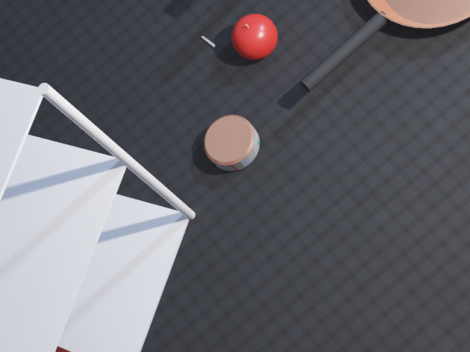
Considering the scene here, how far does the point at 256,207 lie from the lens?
1768mm

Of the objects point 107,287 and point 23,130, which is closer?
point 23,130

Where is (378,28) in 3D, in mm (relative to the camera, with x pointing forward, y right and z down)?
(1760, 222, -229)

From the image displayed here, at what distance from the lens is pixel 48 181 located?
1599mm

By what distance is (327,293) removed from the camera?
1.686 metres

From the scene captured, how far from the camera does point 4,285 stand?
61.67 inches

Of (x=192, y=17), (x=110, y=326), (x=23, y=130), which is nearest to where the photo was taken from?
(x=23, y=130)

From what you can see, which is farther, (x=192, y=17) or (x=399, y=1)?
(x=192, y=17)

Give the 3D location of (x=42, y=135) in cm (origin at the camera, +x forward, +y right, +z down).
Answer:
(193.7, -32.8, -6.9)

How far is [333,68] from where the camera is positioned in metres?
1.740

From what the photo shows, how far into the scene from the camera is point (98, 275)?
1.808 m

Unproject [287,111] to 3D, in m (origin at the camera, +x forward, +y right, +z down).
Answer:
(1.807, 0.083, -0.103)

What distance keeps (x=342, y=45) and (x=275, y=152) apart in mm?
197

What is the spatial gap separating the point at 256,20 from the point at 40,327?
0.605m

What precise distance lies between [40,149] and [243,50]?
15.04 inches

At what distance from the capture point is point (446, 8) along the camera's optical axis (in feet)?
5.823

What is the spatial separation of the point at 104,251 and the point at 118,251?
0.024 metres

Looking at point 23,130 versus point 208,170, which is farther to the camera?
point 208,170

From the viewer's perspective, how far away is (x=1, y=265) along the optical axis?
5.178 ft

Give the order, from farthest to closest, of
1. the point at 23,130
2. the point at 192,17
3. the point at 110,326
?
1. the point at 192,17
2. the point at 110,326
3. the point at 23,130

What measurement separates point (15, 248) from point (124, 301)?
0.843 ft

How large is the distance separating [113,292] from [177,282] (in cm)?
10.5

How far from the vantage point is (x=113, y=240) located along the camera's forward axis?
5.973 ft
